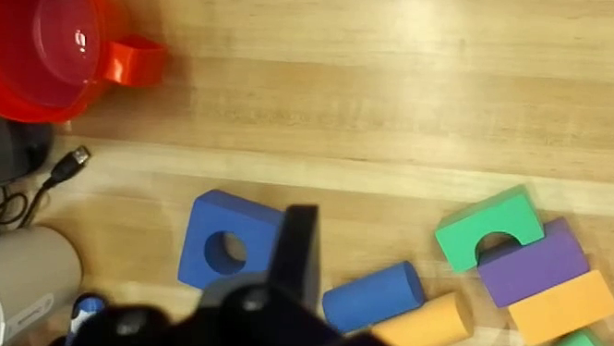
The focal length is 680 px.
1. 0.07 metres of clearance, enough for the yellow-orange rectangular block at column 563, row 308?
Yep
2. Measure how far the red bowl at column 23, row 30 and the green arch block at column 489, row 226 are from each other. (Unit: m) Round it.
Approximately 0.43 metres
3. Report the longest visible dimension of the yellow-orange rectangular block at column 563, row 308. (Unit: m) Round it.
Approximately 0.08 metres
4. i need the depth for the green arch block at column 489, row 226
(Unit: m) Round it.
Approximately 0.52 metres
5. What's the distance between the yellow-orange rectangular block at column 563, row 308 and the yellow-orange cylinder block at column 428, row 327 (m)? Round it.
Approximately 0.10 metres
